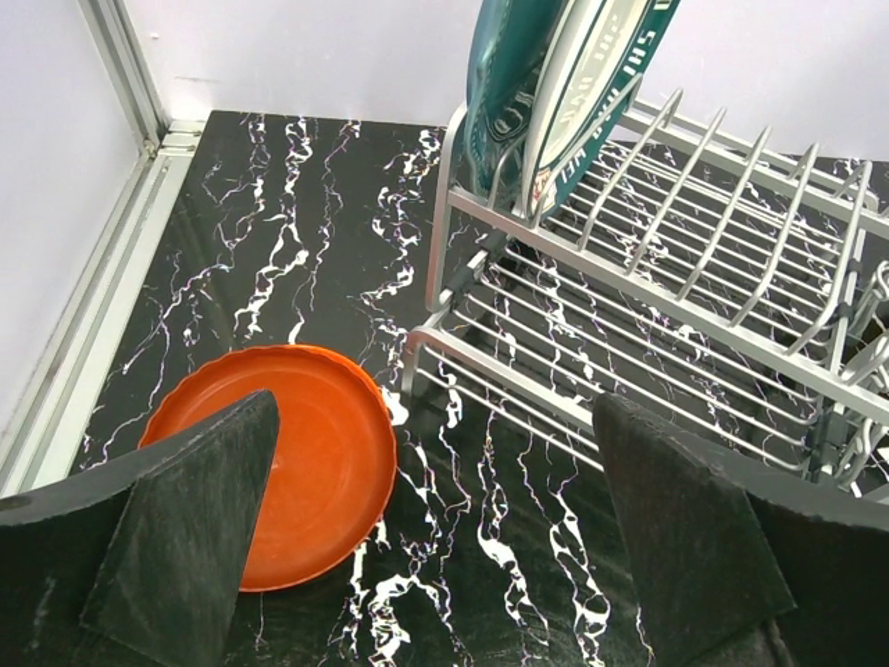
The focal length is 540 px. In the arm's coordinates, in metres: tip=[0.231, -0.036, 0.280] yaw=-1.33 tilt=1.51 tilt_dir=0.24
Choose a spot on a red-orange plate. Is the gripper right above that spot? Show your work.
Red-orange plate: pixel (299, 460)
Spot straight below the gripper: (404, 605)
Offset right in the image: about -0.084 m
Offset up in the image: about 0.094 m
Image right, in the arm's axes = (cos(yaw), sin(yaw)) = (cos(-1.33), sin(-1.33)) = (0.238, -0.971)
Image up, in the arm's axes = (-sin(yaw), cos(yaw)) = (0.971, 0.238)
Move = offset right * image right + offset up * image up = -0.084 * (0.238, -0.971) + 0.094 * (0.971, 0.238) = (0.071, 0.104) m
Target = tip + move = (0.231, -0.036) + (0.071, 0.104) = (0.302, 0.068) m
Distance to move = sqrt(0.071^2 + 0.104^2) = 0.126 m
Lined up (within 0.02 m)? 0.126 >= 0.02, so no
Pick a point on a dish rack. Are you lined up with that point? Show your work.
Dish rack: pixel (667, 307)
Spot straight below the gripper: (404, 605)
Offset right in the image: about 0.125 m
Offset up in the image: about 0.111 m
Image right, in the arm's axes = (cos(yaw), sin(yaw)) = (cos(-1.33), sin(-1.33)) = (0.238, -0.971)
Image up, in the arm's axes = (-sin(yaw), cos(yaw)) = (0.971, 0.238)
Move = offset right * image right + offset up * image up = 0.125 * (0.238, -0.971) + 0.111 * (0.971, 0.238) = (0.138, -0.095) m
Target = tip + move = (0.231, -0.036) + (0.138, -0.095) = (0.369, -0.131) m
Distance to move = sqrt(0.138^2 + (-0.095)^2) = 0.168 m
Lined up (within 0.02 m)? 0.168 >= 0.02, so no
